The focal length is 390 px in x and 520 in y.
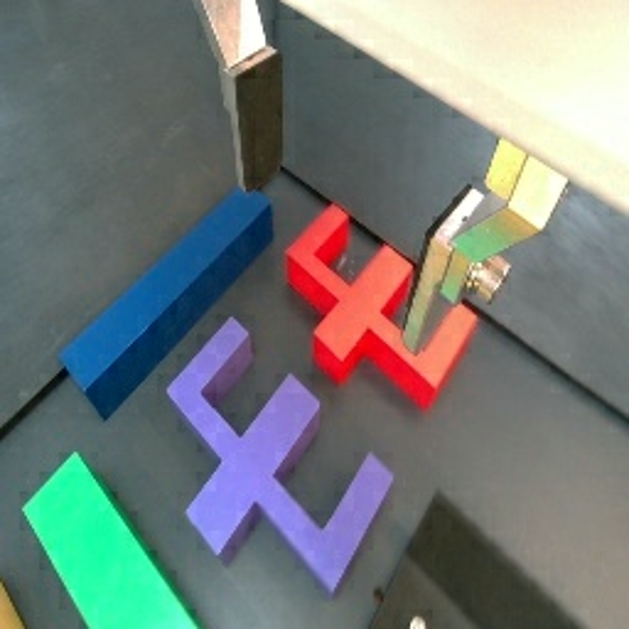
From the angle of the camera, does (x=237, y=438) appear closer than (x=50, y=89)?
Yes

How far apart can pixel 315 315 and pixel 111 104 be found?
22.8 centimetres

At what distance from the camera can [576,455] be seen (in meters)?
0.290

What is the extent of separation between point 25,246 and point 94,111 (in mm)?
103

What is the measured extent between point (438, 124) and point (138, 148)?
0.274 m

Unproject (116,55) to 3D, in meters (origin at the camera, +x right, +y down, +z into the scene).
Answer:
(-0.168, -0.174, 0.337)

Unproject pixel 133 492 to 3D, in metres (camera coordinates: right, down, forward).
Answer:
(-0.126, 0.096, 0.278)

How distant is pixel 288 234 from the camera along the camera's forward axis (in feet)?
1.309

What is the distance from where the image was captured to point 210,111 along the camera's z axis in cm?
38.9

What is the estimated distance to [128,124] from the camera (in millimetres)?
343

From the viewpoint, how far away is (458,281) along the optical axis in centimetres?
11.8

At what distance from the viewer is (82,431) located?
300mm

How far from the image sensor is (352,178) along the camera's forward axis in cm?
39.9

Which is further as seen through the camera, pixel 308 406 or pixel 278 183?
pixel 278 183

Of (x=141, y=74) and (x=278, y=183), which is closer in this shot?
(x=141, y=74)

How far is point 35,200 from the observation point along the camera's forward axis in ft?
0.994

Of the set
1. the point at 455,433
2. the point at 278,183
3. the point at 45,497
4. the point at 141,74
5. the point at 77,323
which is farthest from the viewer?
the point at 278,183

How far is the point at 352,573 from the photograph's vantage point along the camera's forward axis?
254 millimetres

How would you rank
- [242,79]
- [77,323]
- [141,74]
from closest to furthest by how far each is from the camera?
1. [242,79]
2. [77,323]
3. [141,74]

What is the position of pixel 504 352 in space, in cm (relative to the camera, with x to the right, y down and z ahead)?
(17.2, 2.3, 33.2)

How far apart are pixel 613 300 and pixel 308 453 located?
25.2 cm

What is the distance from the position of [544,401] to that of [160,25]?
0.422 m

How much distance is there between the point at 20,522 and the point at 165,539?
0.104m
